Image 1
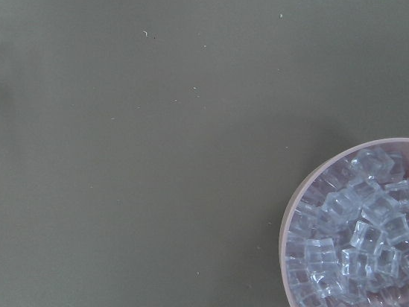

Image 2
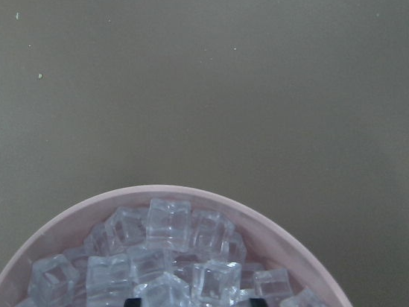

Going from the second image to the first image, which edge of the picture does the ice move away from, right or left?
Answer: left
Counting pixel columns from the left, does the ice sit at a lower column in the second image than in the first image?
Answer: yes
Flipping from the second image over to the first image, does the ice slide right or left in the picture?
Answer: right
